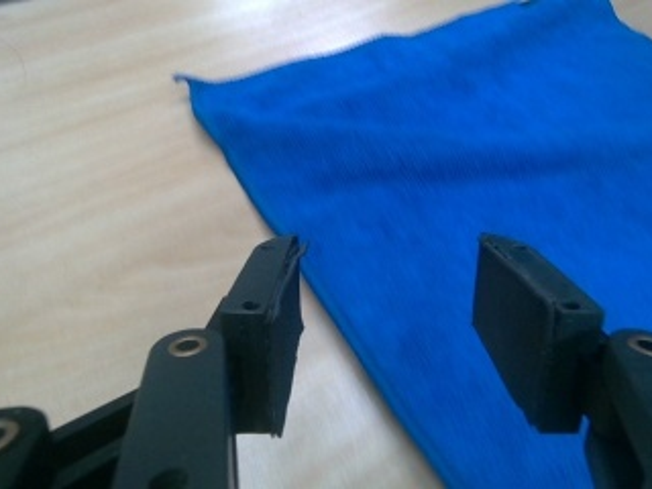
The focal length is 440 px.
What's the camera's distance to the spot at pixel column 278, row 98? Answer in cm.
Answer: 24.2
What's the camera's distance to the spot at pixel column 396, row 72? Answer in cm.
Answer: 25.8
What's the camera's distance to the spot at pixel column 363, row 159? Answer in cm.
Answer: 21.6
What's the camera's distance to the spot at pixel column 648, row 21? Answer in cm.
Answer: 30.6
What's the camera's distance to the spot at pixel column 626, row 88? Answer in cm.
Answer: 25.8
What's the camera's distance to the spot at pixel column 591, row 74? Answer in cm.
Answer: 26.5
